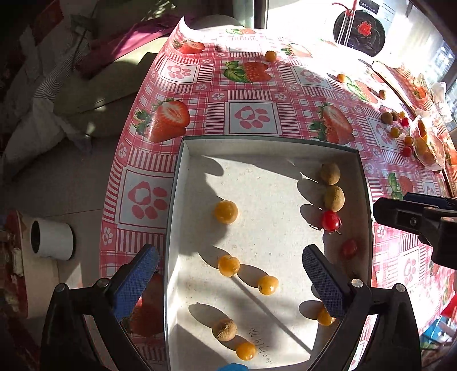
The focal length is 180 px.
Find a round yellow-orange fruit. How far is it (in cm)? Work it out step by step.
Position in the image: (225, 211)
Edges: (215, 207), (237, 217)
Size in pixels = √((237 - 215)² + (217 - 207)²) = 24 px
Actual size ≈ 2.5 cm
Distance from the camera = focal length × actual size / size in pixels = 180 × 2.5 / 24 = 18.8 cm
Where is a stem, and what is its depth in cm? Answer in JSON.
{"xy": [339, 232], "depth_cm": 17.7}
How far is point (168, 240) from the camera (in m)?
0.154
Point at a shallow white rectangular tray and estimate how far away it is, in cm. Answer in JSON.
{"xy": [265, 145], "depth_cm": 19.1}
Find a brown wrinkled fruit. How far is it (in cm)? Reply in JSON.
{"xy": [224, 330], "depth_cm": 13.3}
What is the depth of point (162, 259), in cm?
17.9
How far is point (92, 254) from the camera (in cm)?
72.1
